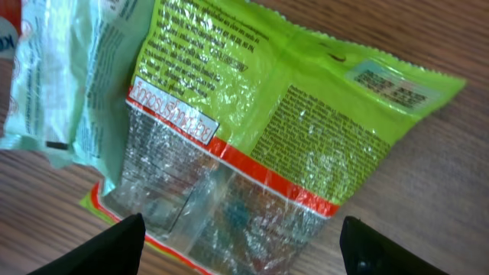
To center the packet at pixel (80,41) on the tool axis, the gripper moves 7 cm to the left and 6 cm up.
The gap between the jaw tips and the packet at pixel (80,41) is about 11 cm.
